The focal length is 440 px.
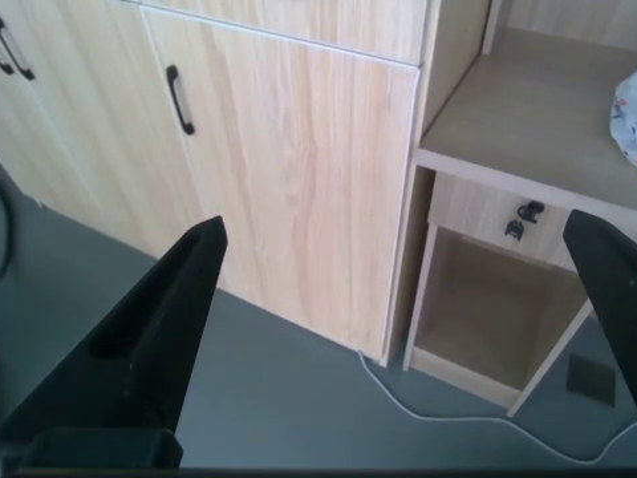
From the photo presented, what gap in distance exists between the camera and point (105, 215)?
1.196 metres

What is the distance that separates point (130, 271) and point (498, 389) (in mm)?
1001

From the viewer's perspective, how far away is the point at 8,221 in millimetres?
1395

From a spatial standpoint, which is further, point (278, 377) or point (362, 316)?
point (278, 377)

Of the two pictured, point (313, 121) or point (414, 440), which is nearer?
point (313, 121)

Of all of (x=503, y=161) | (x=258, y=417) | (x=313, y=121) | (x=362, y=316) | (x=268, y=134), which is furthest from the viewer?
(x=258, y=417)

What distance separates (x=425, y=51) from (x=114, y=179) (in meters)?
0.797

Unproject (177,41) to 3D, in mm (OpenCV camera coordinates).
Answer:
(-205, -289, 663)

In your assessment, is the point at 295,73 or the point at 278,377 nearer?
the point at 295,73

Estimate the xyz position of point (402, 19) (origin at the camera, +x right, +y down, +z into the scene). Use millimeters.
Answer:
(95, -243, 481)

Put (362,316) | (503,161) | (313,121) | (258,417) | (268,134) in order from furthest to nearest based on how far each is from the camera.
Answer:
1. (258,417)
2. (362,316)
3. (268,134)
4. (313,121)
5. (503,161)

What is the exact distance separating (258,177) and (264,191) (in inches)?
1.23

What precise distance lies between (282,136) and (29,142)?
0.791 metres

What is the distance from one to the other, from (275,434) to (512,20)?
38.84 inches

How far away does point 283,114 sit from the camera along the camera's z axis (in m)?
0.655

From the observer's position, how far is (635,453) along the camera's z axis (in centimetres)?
89.8

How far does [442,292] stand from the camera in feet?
3.454

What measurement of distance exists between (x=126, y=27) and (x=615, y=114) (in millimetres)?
721

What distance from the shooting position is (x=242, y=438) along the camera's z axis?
974 mm

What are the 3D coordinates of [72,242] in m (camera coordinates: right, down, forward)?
(-0.714, 0.012, 1.329)

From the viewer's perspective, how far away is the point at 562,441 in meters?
0.927

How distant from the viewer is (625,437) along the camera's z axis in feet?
3.010

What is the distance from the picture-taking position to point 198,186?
0.886m
